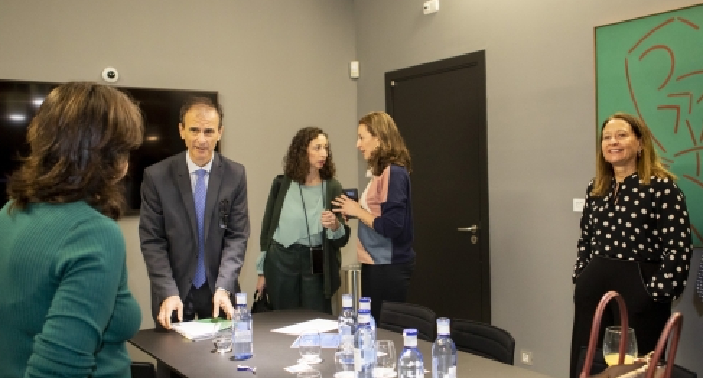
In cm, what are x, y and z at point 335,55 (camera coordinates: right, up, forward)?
(-14, 118, 586)

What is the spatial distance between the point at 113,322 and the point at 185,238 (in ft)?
5.33

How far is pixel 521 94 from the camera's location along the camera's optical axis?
4.32 meters

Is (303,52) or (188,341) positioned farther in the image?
(303,52)

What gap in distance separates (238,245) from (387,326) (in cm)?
80

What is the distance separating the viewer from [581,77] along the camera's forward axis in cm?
393

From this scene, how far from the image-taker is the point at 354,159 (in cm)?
599

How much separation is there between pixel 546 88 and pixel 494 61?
1.68ft

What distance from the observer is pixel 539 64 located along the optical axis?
4.19 m

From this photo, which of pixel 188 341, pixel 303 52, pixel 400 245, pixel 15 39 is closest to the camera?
pixel 188 341

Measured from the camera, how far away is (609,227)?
9.91ft

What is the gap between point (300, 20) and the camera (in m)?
5.67

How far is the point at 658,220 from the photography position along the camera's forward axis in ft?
9.50

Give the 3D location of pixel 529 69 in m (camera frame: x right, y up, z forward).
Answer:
(1.16, 0.78, 4.26)

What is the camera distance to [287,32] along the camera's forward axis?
221 inches

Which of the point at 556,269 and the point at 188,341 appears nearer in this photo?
the point at 188,341

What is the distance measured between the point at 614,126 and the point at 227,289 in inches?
76.5

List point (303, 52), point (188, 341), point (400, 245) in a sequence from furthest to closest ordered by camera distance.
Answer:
point (303, 52) → point (400, 245) → point (188, 341)

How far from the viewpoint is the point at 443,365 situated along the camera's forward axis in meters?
2.07

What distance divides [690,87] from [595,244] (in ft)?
3.29

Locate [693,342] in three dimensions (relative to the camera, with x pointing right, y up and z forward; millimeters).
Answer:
(1775, -798, 3333)

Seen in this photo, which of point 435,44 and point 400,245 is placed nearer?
point 400,245

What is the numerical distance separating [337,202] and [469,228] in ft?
4.79
